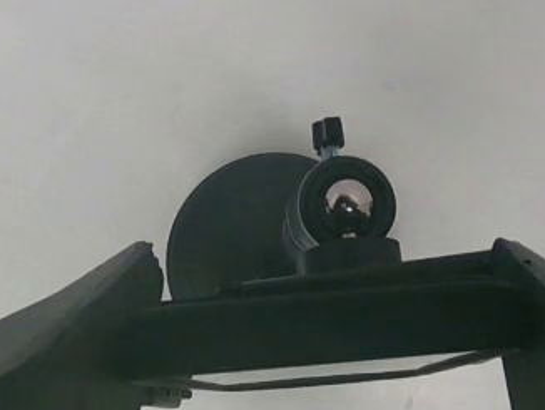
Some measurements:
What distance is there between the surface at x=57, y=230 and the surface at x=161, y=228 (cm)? The distance is about 5.5 cm.
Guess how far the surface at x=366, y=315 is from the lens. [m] 0.115 m from the camera.
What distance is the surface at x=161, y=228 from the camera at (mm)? Depth: 359 mm.
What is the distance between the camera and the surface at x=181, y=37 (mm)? Approximately 364 mm.
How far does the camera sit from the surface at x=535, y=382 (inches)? The depth is 4.5 in.
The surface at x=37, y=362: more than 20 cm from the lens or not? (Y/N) N
